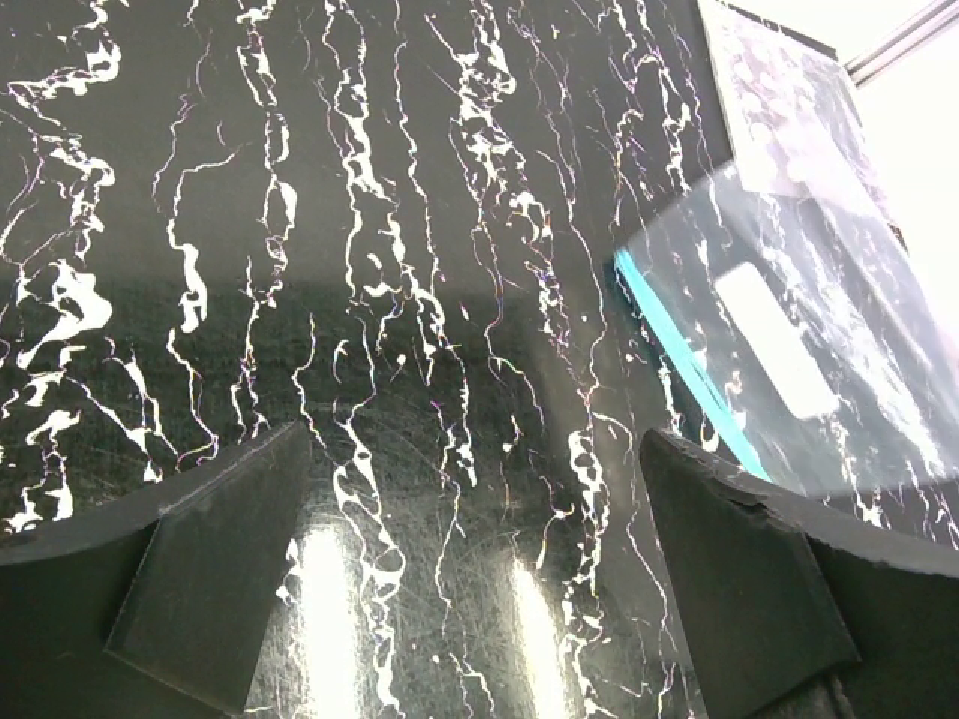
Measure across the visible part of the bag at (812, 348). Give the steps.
Real span ≈ 36.1 cm
Edge pixels: (707, 178), (897, 485)
Span in pixels = √((897 - 707)² + (485 - 178)²) = 361 px
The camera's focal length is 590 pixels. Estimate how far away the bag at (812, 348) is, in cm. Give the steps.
Distance from the camera = focal length × real span / span in pixels = 590 × 36.1 / 361 = 59.0 cm
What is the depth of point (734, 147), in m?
0.607
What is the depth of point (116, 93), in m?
0.334
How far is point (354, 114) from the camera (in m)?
0.405
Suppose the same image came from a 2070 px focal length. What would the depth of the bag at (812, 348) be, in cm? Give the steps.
Distance from the camera = focal length × real span / span in pixels = 2070 × 36.1 / 361 = 207.0 cm
